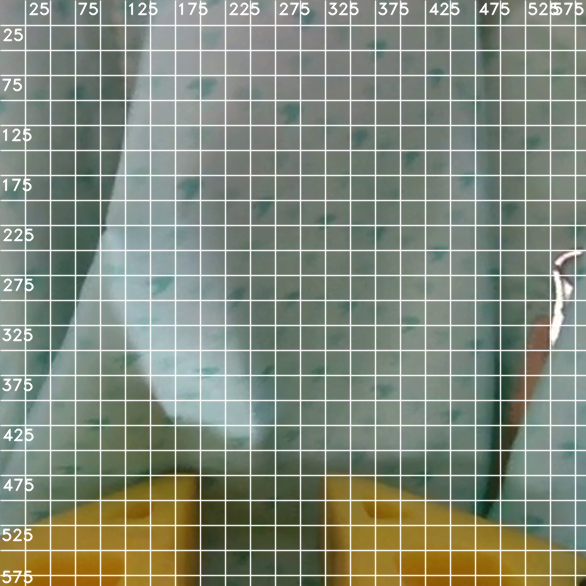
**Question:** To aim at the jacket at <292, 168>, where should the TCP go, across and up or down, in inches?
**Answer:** right by 0.1 and up by 1.7

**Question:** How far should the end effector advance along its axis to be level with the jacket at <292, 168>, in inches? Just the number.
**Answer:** 0.4

